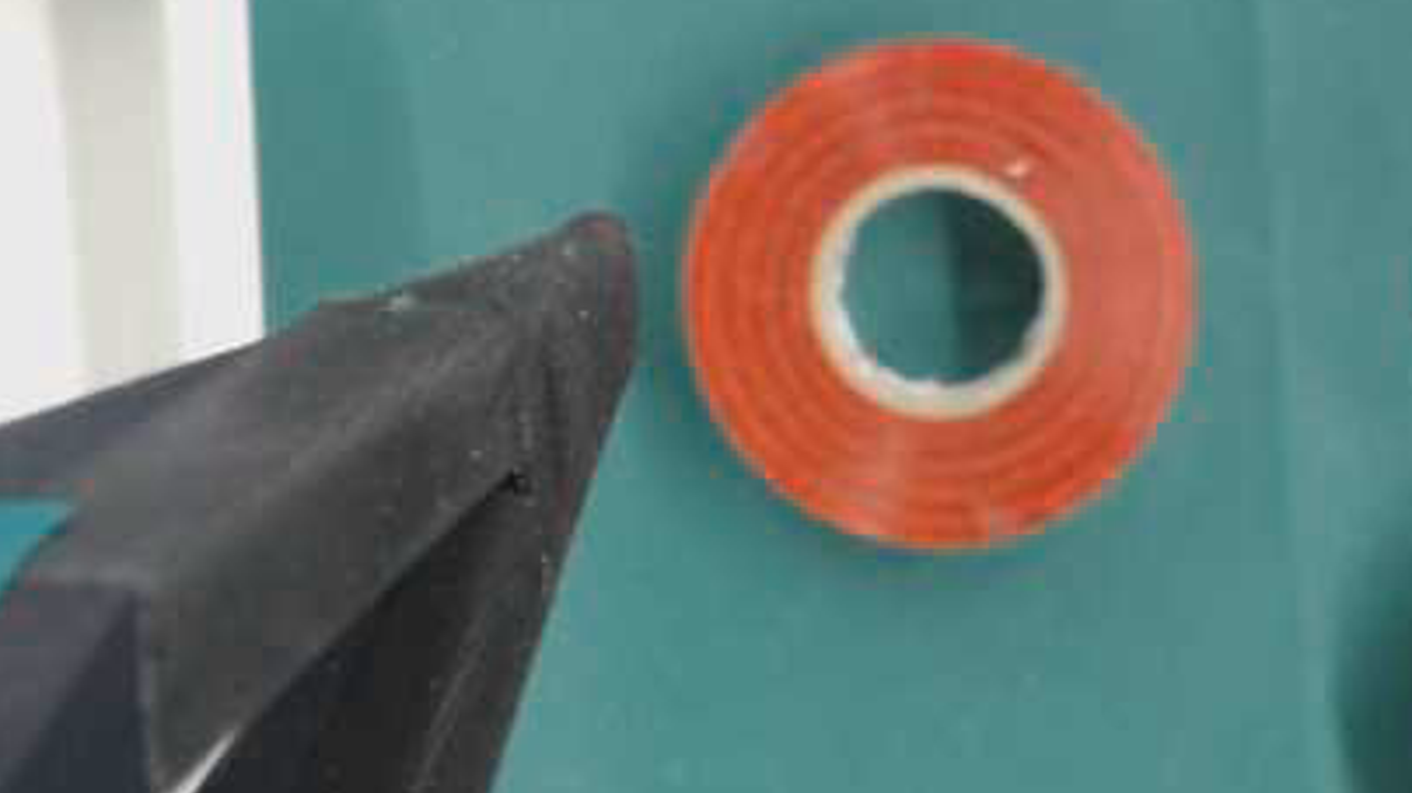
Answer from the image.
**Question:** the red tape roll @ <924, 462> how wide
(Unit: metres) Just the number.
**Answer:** 0.074

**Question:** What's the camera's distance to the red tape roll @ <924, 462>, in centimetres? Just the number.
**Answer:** 32.6

